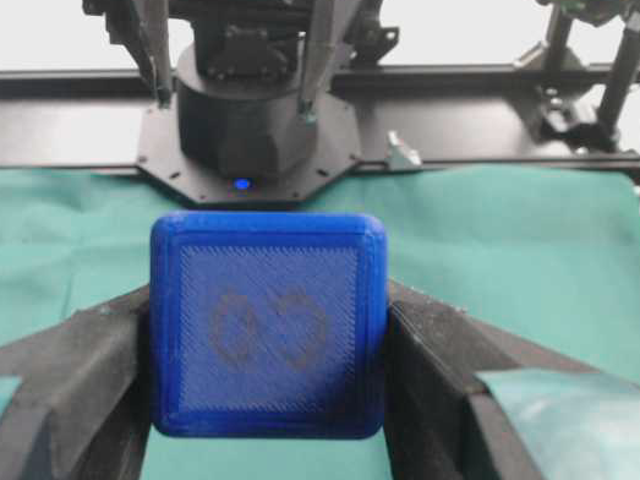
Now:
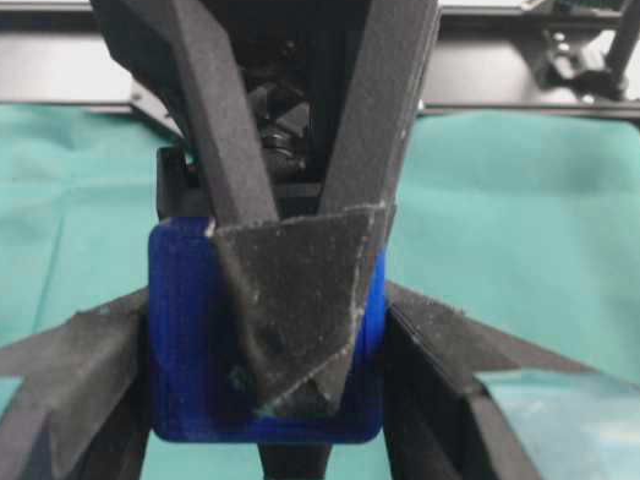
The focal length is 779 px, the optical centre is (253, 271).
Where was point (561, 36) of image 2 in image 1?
[553, 91]
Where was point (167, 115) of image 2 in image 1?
[172, 176]
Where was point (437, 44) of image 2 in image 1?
[433, 102]
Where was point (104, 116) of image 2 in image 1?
[112, 179]
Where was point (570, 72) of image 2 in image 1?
[564, 126]
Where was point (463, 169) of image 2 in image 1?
[462, 222]
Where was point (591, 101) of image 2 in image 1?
[585, 153]
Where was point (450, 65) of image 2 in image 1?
[446, 122]
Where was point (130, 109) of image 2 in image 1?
[137, 171]
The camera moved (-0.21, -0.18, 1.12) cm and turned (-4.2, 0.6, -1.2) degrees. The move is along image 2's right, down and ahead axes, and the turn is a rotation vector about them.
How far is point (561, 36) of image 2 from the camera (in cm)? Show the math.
Match in image 1: (553, 91)
Lens distortion: small
With the camera's turn undone = (553, 91) rotated by (4.2, -0.6, 1.2) degrees = (554, 37)
Disparity in x = 554 - 561 = -7 px, too small to triangulate
Depth ≈ 77.1 cm
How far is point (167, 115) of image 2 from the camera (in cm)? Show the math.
Match in image 1: (172, 176)
Lens distortion: small
With the camera's turn undone = (172, 176) rotated by (4.2, -0.6, 1.2) degrees = (165, 115)
Disparity in x = 165 - 167 = -2 px, too small to triangulate
Depth ≈ 63.9 cm
